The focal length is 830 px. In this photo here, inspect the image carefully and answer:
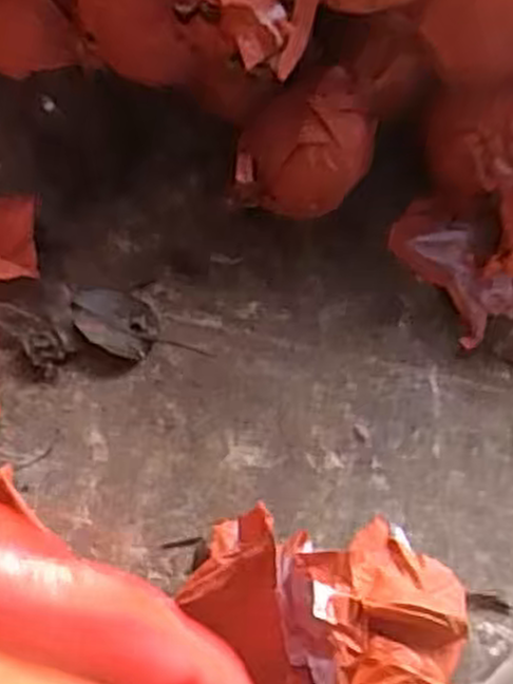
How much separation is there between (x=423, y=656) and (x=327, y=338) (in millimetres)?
232

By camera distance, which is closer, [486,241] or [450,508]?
[450,508]

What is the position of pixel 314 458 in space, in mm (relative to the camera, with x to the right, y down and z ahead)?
(38, 82, 571)

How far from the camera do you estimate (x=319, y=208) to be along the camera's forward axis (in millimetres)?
635

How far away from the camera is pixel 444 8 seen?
1.922 feet

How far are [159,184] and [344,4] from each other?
6.83 inches

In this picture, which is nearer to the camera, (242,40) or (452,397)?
(242,40)

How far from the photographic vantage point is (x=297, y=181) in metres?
0.610

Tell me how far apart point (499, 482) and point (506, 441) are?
3.2 cm

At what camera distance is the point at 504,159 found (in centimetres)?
62.6

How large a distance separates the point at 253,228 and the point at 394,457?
8.03 inches

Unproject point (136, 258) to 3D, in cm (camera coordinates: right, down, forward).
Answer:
(-9.0, -5.8, 63.1)

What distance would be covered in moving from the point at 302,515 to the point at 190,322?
0.162 m

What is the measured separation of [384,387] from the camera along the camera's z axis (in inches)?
23.77

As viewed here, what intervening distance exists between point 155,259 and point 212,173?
0.281 feet

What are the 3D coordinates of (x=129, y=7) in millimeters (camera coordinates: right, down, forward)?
(-86, -211, 587)

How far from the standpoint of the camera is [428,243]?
0.658 meters

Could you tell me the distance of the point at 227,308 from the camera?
2.036ft

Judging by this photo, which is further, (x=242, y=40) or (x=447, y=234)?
(x=447, y=234)

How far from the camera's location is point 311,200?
0.625m

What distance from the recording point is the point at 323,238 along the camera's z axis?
0.660 meters
